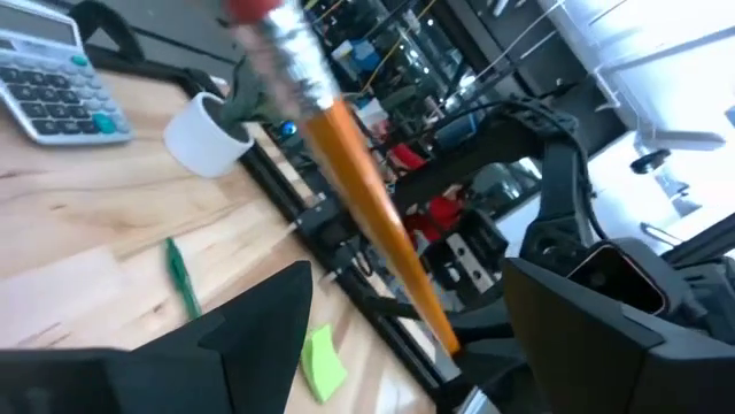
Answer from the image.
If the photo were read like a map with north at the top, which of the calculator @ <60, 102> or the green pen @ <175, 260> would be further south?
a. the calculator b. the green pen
b.
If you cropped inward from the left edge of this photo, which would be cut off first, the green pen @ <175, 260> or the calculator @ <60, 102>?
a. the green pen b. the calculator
b.
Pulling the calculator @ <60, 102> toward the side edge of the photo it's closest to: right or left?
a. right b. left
b.
